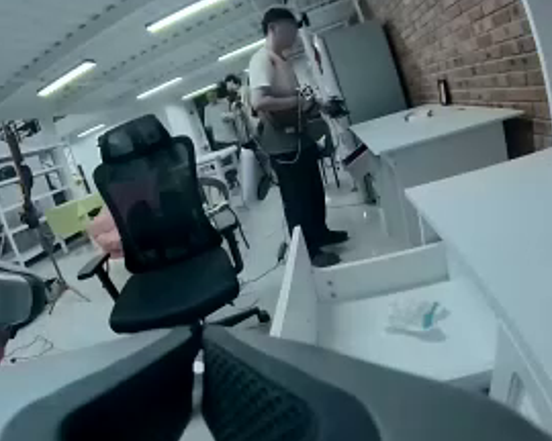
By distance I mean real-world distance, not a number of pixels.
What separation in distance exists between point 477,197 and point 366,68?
2297mm

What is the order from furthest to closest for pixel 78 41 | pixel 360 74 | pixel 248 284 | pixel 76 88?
pixel 76 88 > pixel 78 41 > pixel 360 74 > pixel 248 284

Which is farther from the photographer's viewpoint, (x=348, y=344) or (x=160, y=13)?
(x=160, y=13)

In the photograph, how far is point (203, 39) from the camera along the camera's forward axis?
4008 mm

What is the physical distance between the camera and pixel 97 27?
9.312 feet

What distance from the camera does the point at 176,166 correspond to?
138.0 centimetres

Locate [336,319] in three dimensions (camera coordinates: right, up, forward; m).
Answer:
(0.130, -0.208, 0.664)

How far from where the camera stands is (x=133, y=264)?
1.380 m

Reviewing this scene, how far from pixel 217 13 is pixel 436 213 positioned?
4.619 metres

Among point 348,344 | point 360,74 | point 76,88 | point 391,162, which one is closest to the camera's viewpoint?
point 348,344

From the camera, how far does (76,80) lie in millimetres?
3779

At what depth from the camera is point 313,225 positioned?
213.7cm

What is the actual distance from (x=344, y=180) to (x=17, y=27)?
4237 millimetres

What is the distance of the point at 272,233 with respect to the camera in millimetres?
2903

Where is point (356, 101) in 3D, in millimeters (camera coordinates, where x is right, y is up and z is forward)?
(713, 986, 2536)

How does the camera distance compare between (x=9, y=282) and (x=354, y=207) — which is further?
(x=354, y=207)

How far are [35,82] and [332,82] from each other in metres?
4.047

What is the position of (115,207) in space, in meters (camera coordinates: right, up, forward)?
(-0.752, 0.049, 1.325)

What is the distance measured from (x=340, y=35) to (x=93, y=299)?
3.089m

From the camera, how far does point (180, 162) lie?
4.547 ft

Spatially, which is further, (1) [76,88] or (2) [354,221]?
(1) [76,88]

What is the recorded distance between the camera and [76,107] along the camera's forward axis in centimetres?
390.6

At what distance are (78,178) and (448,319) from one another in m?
4.618
